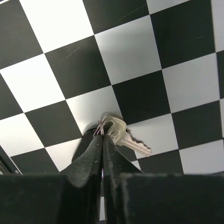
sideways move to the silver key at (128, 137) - Right: 2.1 centimetres.
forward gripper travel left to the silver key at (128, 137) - 0.7 centimetres.
